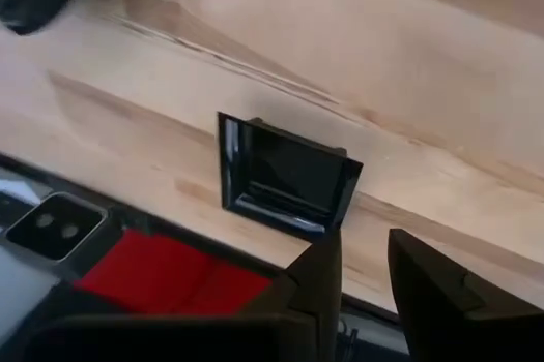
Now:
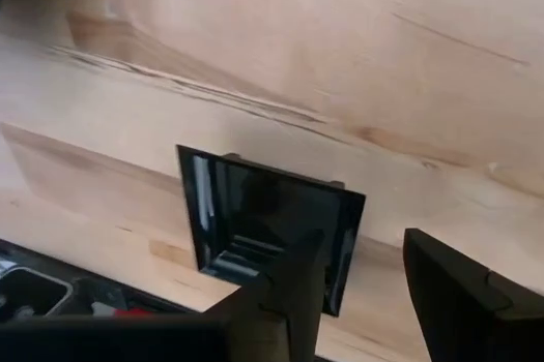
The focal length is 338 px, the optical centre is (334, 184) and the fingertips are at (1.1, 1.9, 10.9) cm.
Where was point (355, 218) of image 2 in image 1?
[353, 179]
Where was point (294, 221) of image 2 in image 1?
[305, 176]
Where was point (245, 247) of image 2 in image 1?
[260, 192]
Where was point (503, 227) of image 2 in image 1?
[462, 192]
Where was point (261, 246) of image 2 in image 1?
[274, 192]
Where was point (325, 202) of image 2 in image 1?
[330, 164]
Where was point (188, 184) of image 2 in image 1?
[221, 141]
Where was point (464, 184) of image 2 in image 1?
[438, 159]
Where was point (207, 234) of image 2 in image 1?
[231, 180]
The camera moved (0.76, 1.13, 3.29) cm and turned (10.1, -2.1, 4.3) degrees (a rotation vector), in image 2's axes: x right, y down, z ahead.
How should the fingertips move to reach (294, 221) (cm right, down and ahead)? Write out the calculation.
Match in image 1: (305, 176)
Lens distortion: small
Corrected for the turn = (305, 176) rotated by (-10.1, 2.1, -4.3) degrees = (319, 238)
Disparity in x = 319 - 294 = 25 px
Pixels from centre = 319 - 334 = -15 px
Depth = (focal length × move right - pixels from centre × move ahead) / disparity = (338 × 0.76 - (-15) × 3.29) / 25 = (256.88 - (-49.35)) / 25 = 306.23 / 25 = 12.2 cm
Right of the camera = (x - centre x) × depth / focal length = (294 - 334) × 12.2 / 338 = -1.4 cm
Down from the camera = (y - centre y) × depth / focal length = (221 - 184) × 12.2 / 338 = 1.3 cm
Offset = (right, down, depth) - fingertips = (-1.4, 1.3, 12.2) - (1.1, 1.9, 10.9) = (-2.5, -0.6, 1.3) cm
Is that point where the fingertips would close? maybe
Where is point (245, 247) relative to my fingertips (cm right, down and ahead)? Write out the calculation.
Match in image 1: (260, 192)
Lens distortion: small
Corrected for the turn = (260, 192) rotated by (-10.1, 2.1, -4.3) degrees = (275, 257)
Disparity in x = 275 - 245 = 30 px
Pixels from centre = 275 - 334 = -59 px
Depth = (focal length × move right - pixels from centre × move ahead) / disparity = (338 × 0.76 - (-59) × 3.29) / 30 = (256.88 - (-194.11)) / 30 = 450.99 / 30 = 15.0 cm
Right of the camera = (x - centre x) × depth / focal length = (245 - 334) × 15.0 / 338 = -3.9 cm
Down from the camera = (y - centre y) × depth / focal length = (247 - 184) × 15.0 / 338 = 2.8 cm
Offset = (right, down, depth) - fingertips = (-3.9, 2.8, 15.0) - (1.1, 1.9, 10.9) = (-5.0, 0.9, 4.1) cm
Is that point where the fingertips would close? no
